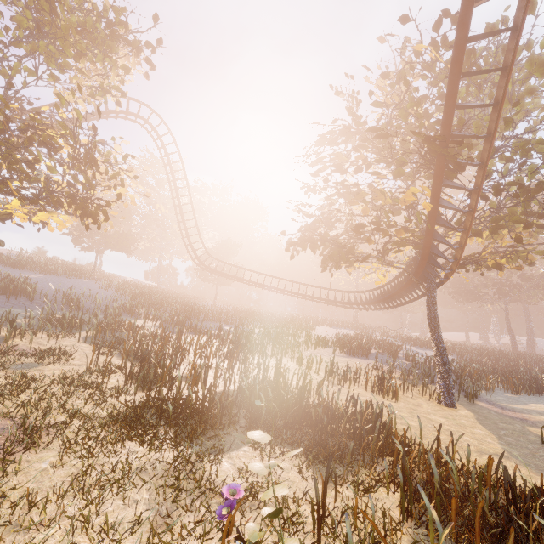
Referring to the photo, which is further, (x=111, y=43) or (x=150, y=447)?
(x=111, y=43)

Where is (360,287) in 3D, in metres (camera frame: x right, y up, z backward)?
(25.12, -4.45, -76.94)

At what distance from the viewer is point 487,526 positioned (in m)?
5.62

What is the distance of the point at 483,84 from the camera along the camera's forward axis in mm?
12969

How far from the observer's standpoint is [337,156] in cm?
1355

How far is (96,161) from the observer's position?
406 inches

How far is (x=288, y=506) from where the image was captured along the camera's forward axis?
5.45 meters

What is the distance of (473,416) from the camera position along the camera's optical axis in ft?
41.9

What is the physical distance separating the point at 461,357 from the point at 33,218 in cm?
4036

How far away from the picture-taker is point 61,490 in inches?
200

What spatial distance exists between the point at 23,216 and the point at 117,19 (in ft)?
33.6

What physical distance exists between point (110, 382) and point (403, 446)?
32.1ft

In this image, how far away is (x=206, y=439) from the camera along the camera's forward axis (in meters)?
7.16

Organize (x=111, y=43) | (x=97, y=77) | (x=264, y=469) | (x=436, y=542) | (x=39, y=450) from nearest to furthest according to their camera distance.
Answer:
(x=264, y=469)
(x=436, y=542)
(x=39, y=450)
(x=111, y=43)
(x=97, y=77)

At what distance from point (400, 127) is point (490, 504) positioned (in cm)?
1312

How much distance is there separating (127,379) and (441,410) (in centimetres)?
1389

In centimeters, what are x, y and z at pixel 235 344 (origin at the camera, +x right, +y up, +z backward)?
(-236, -474, -1775)

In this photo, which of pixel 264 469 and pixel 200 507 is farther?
pixel 200 507

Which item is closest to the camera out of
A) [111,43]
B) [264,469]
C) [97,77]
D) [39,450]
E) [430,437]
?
[264,469]

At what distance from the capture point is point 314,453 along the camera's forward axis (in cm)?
751

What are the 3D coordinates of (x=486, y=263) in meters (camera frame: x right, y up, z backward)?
(15.35, 0.58, -19.45)

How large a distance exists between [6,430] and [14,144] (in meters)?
9.00

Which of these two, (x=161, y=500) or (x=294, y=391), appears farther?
(x=294, y=391)
